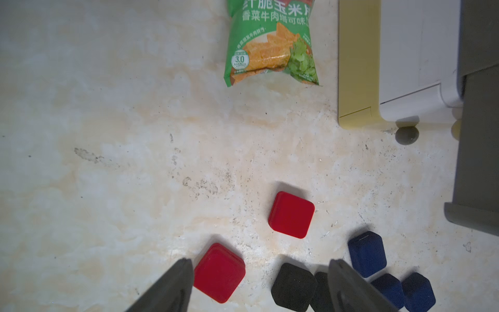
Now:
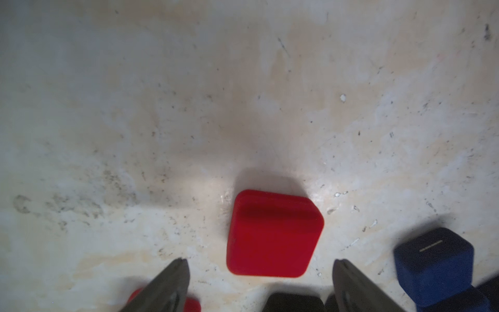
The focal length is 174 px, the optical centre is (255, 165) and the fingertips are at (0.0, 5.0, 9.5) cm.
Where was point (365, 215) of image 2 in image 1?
[331, 216]
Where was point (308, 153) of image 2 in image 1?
[307, 179]
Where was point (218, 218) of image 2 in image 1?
[265, 205]
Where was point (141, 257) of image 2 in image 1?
[224, 221]
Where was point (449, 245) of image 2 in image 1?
[371, 236]
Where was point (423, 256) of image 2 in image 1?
[360, 241]
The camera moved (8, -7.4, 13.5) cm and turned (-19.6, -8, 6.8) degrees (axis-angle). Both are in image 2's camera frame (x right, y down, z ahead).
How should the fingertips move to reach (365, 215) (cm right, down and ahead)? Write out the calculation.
Match in image 1: (331, 216)
Lens distortion: small
With the camera's turn undone = (331, 216) rotated by (19.6, 8, -6.8) degrees = (361, 145)
Parallax in y = 145 − 215 = -70 px
Pixels from centre = 145 − 165 = -20 px
Depth = (focal length × move down − pixels from centre × move ahead) ÷ parallax = (174 × (-7.4) − (-20) × 13.5) ÷ (-70) = (-1287.6 − (-270)) ÷ (-70) = -1017.6 ÷ (-70) = 14.5 cm
Right of the camera ≈ 9.1 cm
Down from the camera ≈ 3.9 cm
From the fingertips = (right, down, depth) − fingertips = (9.1, 3.9, 14.5) − (0.0, 5.0, 9.5) = (9.1, -1.1, 5.0) cm
Is that point where the fingertips would close? no
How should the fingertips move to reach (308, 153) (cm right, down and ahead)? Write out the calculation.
Match in image 1: (307, 179)
Lens distortion: small
With the camera's turn undone = (307, 179) rotated by (19.6, 8, -6.8) degrees = (335, 109)
Parallax in y = 109 − 153 = -44 px
Pixels from centre = 109 − 165 = -56 px
Depth = (focal length × move down − pixels from centre × move ahead) ÷ parallax = (174 × (-7.4) − (-56) × 13.5) ÷ (-44) = (-1287.6 − (-756)) ÷ (-44) = -531.6 ÷ (-44) = 12.1 cm
Right of the camera = (x − centre x) × depth ÷ focal length = (308 − 255) × 12.1 ÷ 174 = 3.7 cm
Down from the camera = (y − centre y) × depth ÷ focal length = (153 − 165) × 12.1 ÷ 174 = -0.8 cm
From the fingertips = (right, down, depth) − fingertips = (3.7, -0.8, 12.1) − (0.0, 5.0, 9.5) = (3.7, -5.8, 2.6) cm
Is that point where the fingertips would close? no
